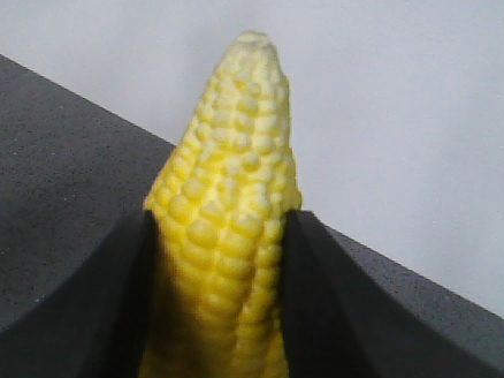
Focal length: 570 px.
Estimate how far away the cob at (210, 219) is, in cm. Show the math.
Real span ≈ 2.5 cm
Endpoints: (155, 216), (283, 223)
Apparent span = √((283 − 155)² + (223 − 216)²) = 128 px
Depth = focal length × real span / apparent span = 570 × 2.5 / 128 = 11.1 cm
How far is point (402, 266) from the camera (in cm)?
57.9
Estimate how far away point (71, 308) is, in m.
0.078
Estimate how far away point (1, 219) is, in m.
0.588
